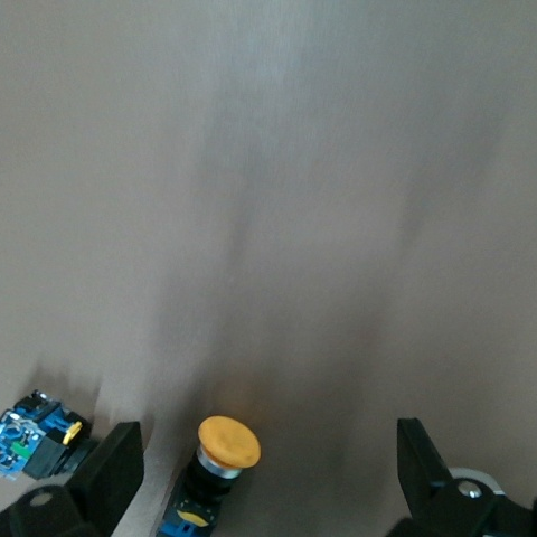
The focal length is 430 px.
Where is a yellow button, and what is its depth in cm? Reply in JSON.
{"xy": [231, 444], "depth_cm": 23.8}
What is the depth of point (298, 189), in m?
0.242
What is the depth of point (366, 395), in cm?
26.5
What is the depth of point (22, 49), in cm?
22.3
